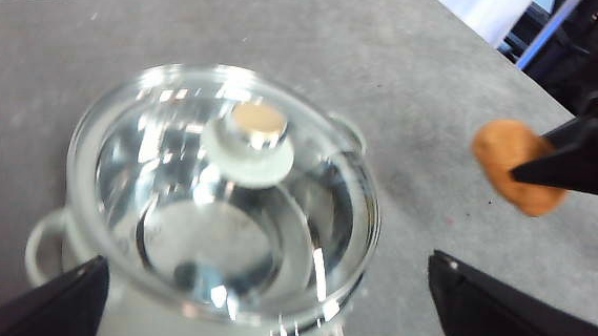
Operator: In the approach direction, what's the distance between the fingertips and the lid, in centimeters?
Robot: 34.5 cm
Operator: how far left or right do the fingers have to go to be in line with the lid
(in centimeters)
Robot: left: 5.0 cm
